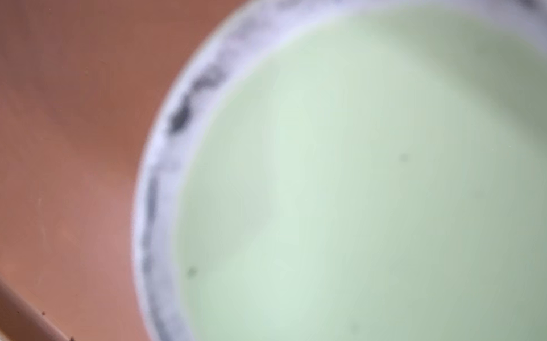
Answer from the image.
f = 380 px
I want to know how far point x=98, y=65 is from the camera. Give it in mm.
around 170 millimetres
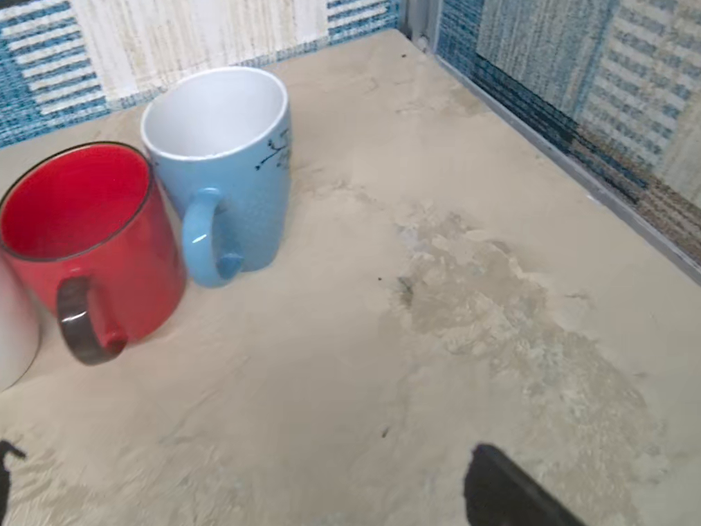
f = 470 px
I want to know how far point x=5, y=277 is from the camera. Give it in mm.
around 211 millimetres
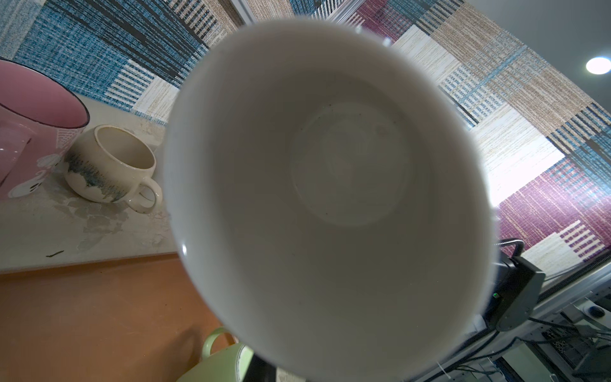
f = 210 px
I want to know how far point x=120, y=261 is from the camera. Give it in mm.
around 293 millimetres
